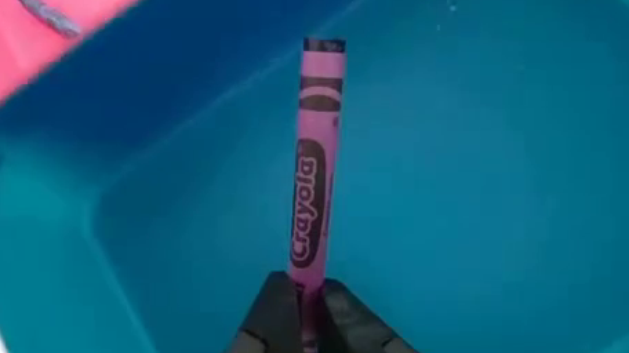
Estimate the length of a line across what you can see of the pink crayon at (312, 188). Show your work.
Actual span ≈ 5.6 cm
Edge pixels: (302, 318), (325, 40)
Apparent span = √((325 - 302)² + (318 - 40)²) = 279 px
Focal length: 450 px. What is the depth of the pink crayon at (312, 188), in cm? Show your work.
Distance = focal length · actual span / apparent span = 450 · 5.6 / 279 = 9.0 cm
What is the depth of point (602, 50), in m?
0.175
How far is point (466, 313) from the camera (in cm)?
17.0
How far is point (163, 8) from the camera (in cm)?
16.3
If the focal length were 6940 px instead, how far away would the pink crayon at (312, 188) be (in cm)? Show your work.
Distance = focal length · actual span / apparent span = 6940 · 5.6 / 279 = 139.3 cm
